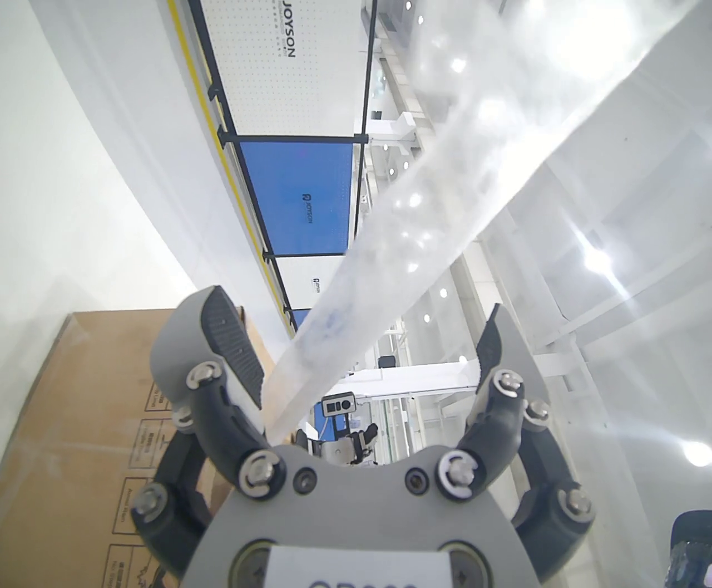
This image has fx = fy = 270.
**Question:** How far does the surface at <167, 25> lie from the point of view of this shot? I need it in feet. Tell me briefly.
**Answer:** The surface at <167, 25> is at a depth of 4.2ft.

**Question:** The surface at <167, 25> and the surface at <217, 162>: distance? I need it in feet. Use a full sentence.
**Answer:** The distance of the surface at <167, 25> from the surface at <217, 162> is about 2.7ft.

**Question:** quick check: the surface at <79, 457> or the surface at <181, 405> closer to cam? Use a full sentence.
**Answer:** For the surface at <79, 457> versus the surface at <181, 405>, closer to the camera is the surface at <181, 405>.

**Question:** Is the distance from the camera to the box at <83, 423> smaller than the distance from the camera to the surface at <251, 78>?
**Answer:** Yes.

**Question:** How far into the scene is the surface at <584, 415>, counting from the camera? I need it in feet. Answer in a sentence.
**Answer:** The distance from the camera to the surface at <584, 415> comes out to 14.6ft.

